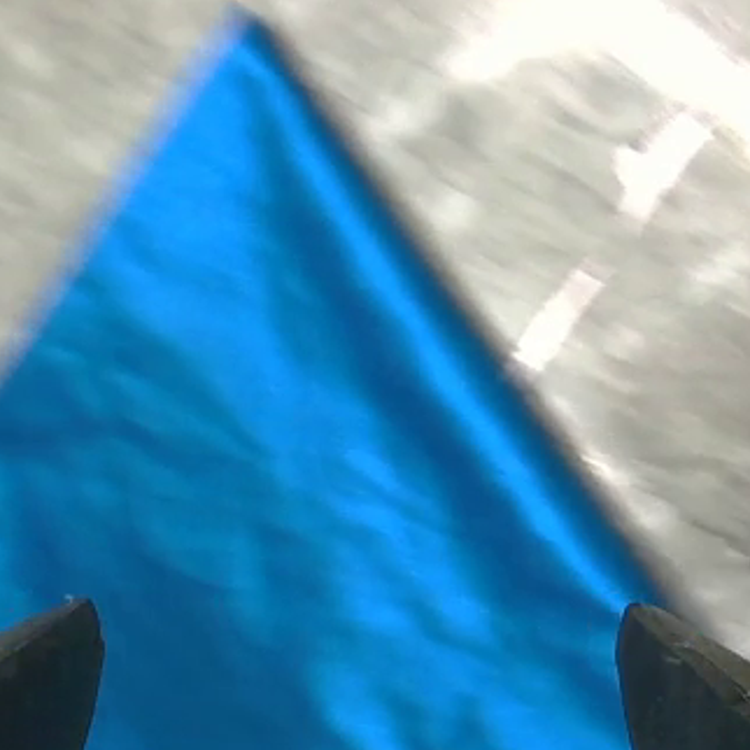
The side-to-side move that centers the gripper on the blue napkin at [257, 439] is 3.4 centimetres to the left.
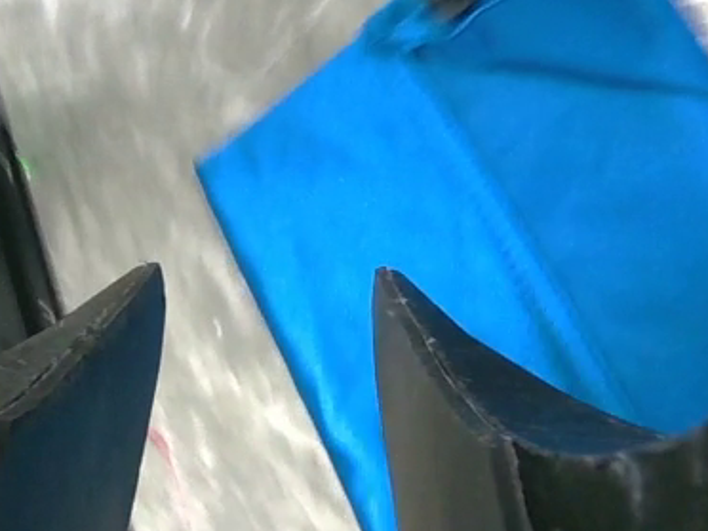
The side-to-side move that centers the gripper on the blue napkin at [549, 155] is 8.2 centimetres to the right.
